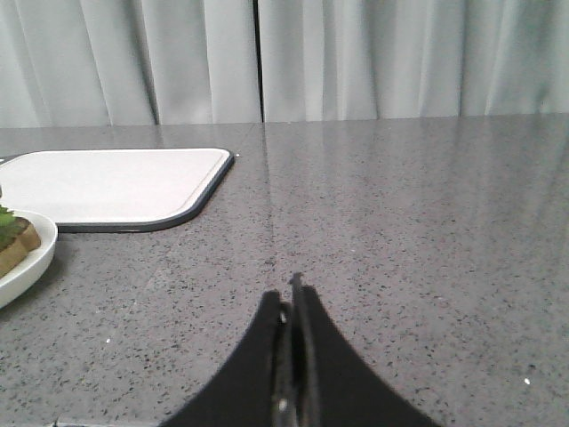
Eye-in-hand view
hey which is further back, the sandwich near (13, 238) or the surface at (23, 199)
the surface at (23, 199)

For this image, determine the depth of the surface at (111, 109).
approximately 79.8 cm

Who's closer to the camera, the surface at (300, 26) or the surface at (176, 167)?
the surface at (176, 167)

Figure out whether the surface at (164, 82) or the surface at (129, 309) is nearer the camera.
the surface at (129, 309)

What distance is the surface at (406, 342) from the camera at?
approximately 24.4 cm

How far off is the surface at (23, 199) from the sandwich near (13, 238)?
approximately 14.4 cm

